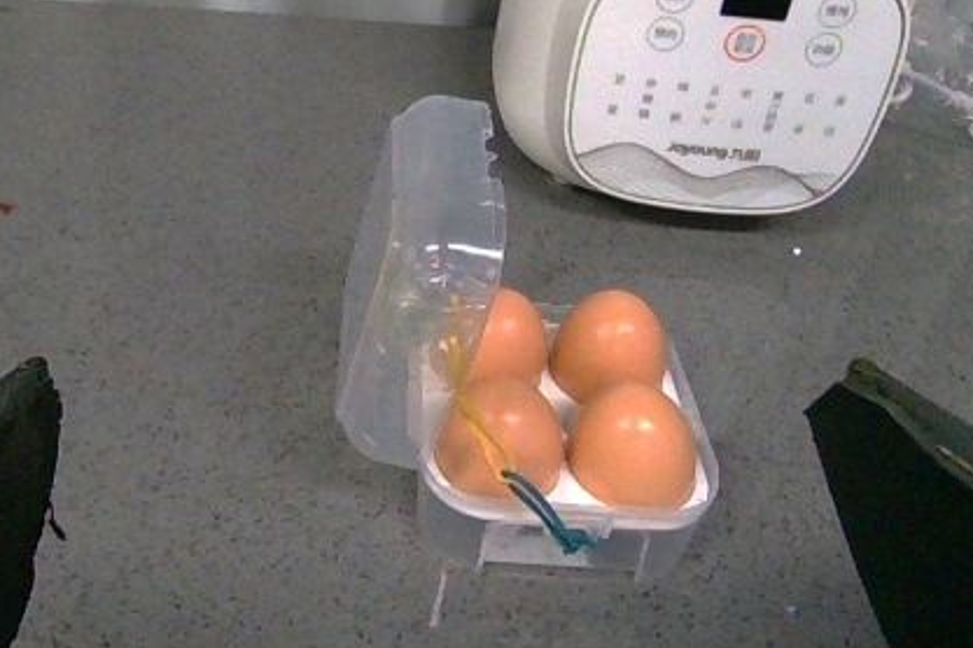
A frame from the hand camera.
the orange-brown egg @ (631, 451) left or right of hand: right
the box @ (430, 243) distance from fingertips (cm): 13.6
the orange-brown egg @ (631, 451) ahead of fingertips along the tool axis (cm): 13.3
